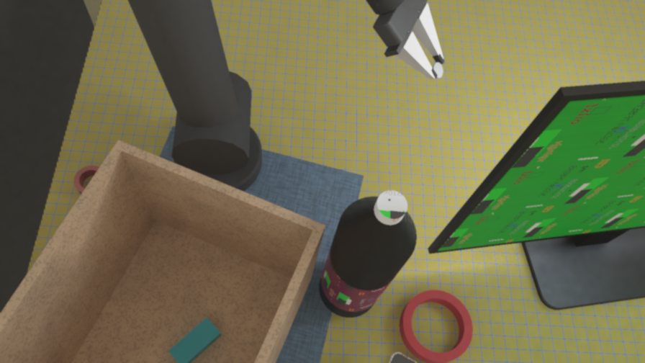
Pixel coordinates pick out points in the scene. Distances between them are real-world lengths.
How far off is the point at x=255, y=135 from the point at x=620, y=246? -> 23.9 in
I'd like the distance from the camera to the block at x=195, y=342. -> 28.8 in
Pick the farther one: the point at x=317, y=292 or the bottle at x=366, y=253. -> the point at x=317, y=292
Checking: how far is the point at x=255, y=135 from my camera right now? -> 34.0 in
